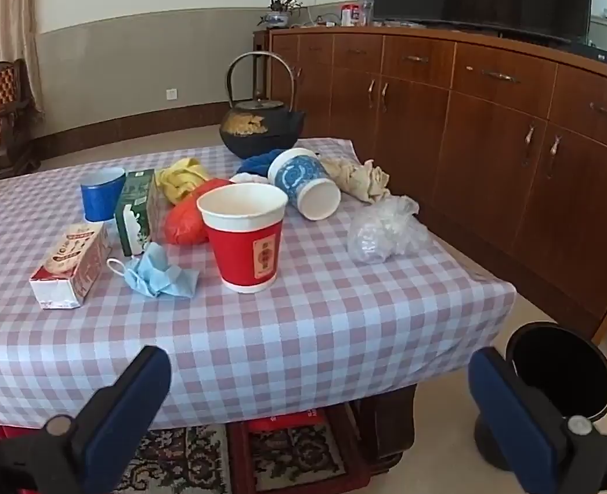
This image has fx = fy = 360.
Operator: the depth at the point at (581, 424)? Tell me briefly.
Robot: 2.3 in from the camera.
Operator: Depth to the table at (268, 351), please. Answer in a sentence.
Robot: The camera is 11.1 in from the table at (268, 351).
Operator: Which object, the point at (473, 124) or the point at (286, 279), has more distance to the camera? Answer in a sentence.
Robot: The point at (473, 124), it's more distant.
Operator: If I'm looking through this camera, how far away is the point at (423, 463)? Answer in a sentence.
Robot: The camera is 22.6 in from the point at (423, 463).
